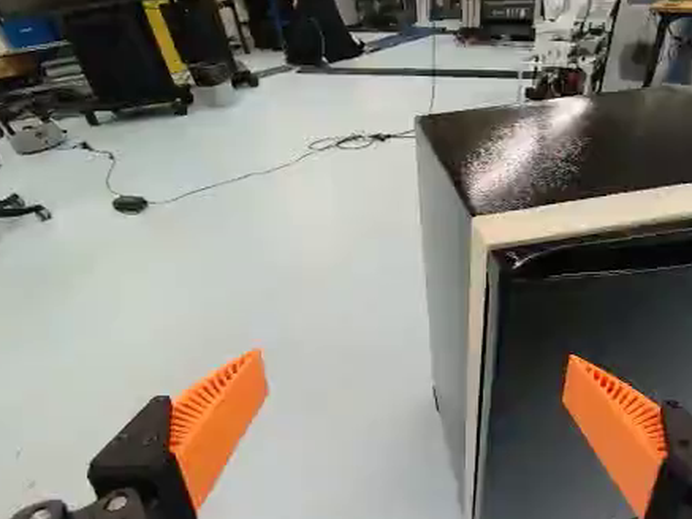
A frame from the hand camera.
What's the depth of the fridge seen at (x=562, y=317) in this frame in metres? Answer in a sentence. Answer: The image puts the fridge seen at (x=562, y=317) at a depth of 0.328 m.
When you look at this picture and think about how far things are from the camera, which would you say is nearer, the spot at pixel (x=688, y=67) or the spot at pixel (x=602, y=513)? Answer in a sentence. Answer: Between the spot at pixel (x=688, y=67) and the spot at pixel (x=602, y=513), the one more in the foreground is the spot at pixel (x=602, y=513).
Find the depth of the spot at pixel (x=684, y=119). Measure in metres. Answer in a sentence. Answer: Seen from the camera, the spot at pixel (x=684, y=119) lies at a depth of 0.466 m.
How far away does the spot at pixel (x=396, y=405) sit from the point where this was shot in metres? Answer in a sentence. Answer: The spot at pixel (x=396, y=405) lies at roughly 1.077 m from the camera.
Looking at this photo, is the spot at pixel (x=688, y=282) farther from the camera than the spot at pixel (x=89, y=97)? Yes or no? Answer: No
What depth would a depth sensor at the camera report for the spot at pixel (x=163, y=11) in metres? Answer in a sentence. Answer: The spot at pixel (x=163, y=11) sits 4.275 m from the camera.
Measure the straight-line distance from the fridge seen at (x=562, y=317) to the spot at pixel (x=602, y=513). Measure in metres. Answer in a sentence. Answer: Measured in 3D, the distance from the fridge seen at (x=562, y=317) to the spot at pixel (x=602, y=513) is 0.646 m.
